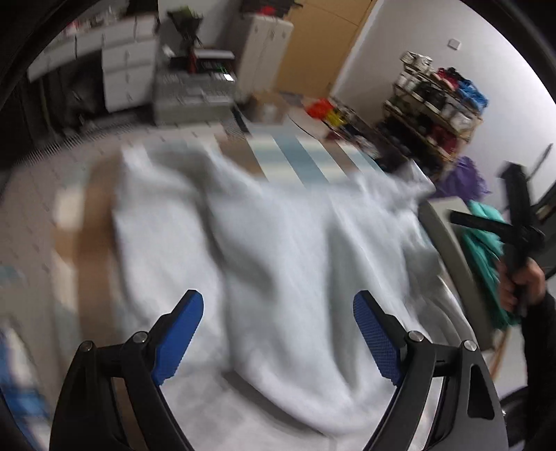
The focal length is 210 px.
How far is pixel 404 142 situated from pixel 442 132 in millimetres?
329

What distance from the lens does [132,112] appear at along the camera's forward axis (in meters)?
1.003

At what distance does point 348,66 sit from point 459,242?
216.2cm

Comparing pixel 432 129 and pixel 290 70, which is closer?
pixel 432 129

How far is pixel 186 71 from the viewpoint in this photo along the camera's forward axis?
0.838m

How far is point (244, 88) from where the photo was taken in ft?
3.891

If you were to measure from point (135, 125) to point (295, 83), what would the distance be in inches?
60.02

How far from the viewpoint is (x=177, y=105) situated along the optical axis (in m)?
0.928

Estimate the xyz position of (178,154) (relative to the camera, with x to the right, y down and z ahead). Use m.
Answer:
(-0.153, -0.125, 0.280)

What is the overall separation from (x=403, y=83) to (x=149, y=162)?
62.07 inches

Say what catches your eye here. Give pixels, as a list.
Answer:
- large pale blue-white garment (278, 243)

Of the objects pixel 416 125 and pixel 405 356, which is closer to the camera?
pixel 405 356

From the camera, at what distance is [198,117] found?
1056 millimetres

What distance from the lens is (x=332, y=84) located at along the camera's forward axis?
70.78 inches

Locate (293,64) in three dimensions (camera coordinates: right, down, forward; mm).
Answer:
(142, -1601, 1482)

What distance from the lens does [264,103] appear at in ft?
3.800

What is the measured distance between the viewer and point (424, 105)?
3.141ft
